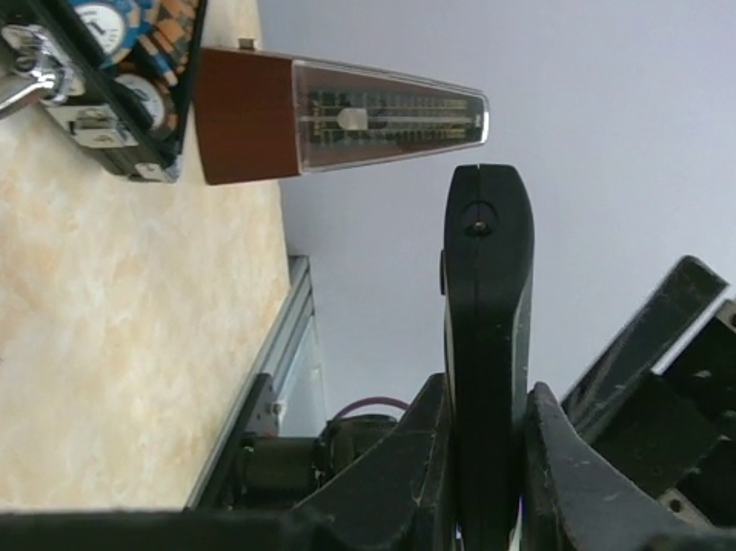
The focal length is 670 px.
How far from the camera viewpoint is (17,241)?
0.297 metres

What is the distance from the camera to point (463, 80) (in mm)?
689

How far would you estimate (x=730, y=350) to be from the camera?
0.828 feet

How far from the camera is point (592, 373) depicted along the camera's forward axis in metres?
0.265

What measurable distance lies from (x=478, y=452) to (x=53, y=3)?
22.4 centimetres

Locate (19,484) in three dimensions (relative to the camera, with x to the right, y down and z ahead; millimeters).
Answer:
(-140, 86, 294)

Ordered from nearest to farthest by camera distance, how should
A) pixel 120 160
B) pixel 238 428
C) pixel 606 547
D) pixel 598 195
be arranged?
1. pixel 606 547
2. pixel 120 160
3. pixel 238 428
4. pixel 598 195

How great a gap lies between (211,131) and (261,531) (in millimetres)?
465

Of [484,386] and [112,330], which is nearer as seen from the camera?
[484,386]

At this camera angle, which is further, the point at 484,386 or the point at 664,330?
the point at 664,330

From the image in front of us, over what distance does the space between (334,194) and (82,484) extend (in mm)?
478

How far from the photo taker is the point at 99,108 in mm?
291

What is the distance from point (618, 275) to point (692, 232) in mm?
99

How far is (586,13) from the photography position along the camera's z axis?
642 mm

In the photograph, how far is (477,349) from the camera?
96 millimetres

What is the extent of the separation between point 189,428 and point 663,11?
1.880 ft

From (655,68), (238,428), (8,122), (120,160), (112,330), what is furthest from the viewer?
(655,68)

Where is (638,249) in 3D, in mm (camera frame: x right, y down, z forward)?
(318, -32, 745)

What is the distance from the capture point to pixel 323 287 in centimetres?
82.7

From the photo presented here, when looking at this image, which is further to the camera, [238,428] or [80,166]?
[238,428]

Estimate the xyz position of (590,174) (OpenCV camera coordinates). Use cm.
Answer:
(24.6, -11.3, 71.3)

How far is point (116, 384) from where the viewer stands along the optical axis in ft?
1.224

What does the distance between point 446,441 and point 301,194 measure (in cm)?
68.1
